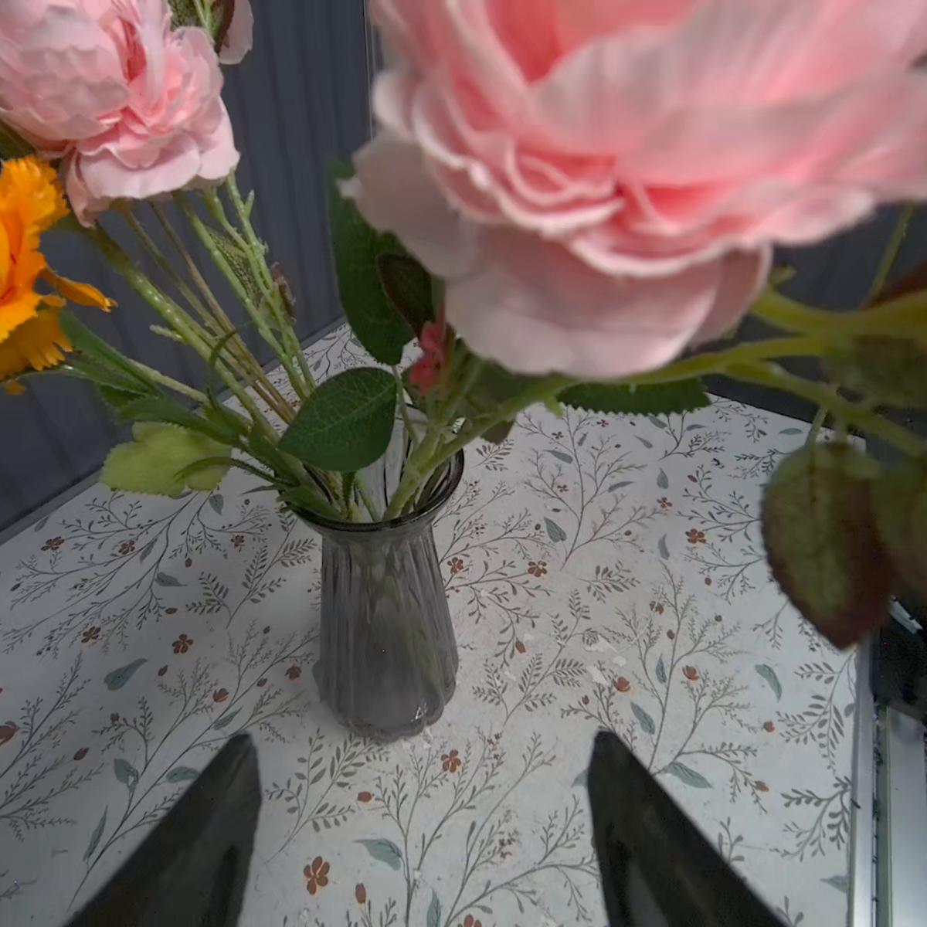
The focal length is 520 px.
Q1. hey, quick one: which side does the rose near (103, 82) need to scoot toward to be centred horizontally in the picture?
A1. right

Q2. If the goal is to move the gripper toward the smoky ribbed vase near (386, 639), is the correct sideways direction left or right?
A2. left

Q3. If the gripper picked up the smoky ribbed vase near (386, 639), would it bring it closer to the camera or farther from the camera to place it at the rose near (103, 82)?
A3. closer

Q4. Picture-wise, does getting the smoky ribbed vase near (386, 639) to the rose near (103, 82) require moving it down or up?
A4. up

